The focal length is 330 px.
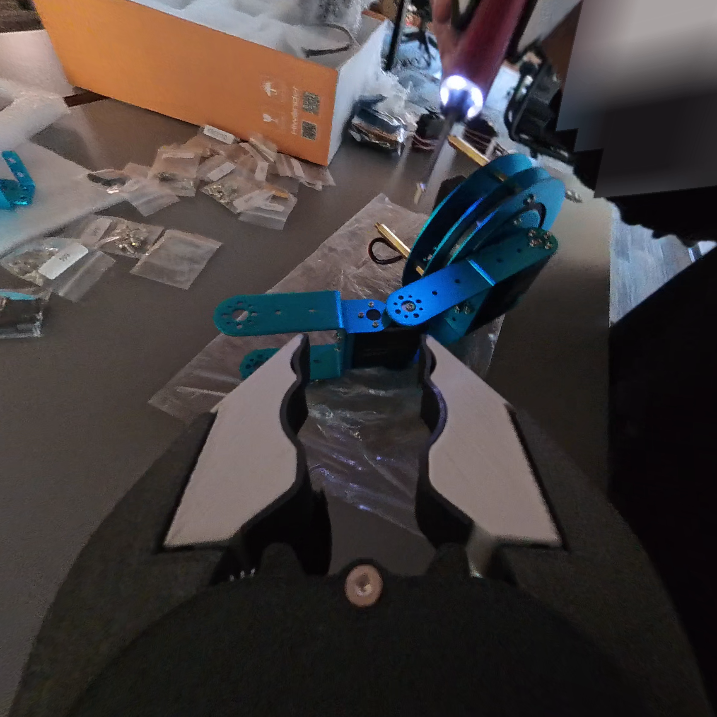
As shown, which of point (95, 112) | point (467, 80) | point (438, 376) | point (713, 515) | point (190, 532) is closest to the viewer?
point (190, 532)

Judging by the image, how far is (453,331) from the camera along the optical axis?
0.776 feet

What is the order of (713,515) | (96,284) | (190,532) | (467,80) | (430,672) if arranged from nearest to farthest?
(430,672) → (190,532) → (467,80) → (713,515) → (96,284)

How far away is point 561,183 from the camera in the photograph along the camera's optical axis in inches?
8.11

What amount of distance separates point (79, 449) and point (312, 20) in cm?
56.9

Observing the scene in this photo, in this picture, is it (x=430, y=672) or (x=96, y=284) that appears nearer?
(x=430, y=672)

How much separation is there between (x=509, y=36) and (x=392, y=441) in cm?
19.7

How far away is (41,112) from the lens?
30.9 centimetres

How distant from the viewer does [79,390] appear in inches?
7.41

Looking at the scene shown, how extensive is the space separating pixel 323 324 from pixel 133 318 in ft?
0.452

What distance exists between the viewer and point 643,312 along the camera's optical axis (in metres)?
0.301

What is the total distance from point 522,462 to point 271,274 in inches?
9.56

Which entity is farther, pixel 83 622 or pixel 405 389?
pixel 405 389

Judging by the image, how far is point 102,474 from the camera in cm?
16.6

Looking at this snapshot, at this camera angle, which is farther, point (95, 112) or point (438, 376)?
point (95, 112)

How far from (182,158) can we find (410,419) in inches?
12.94

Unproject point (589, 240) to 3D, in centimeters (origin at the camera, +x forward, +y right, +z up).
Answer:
(43.0, 30.2, 15.2)

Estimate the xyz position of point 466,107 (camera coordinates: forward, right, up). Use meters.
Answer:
(0.141, 0.046, 0.104)

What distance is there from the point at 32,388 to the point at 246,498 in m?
0.191

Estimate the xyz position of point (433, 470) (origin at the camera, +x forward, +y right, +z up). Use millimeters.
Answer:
(74, 17, -25)

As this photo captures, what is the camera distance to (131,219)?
0.908 feet

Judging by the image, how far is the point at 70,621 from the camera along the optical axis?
0.167 ft

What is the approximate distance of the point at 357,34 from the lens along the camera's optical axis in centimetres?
50.7
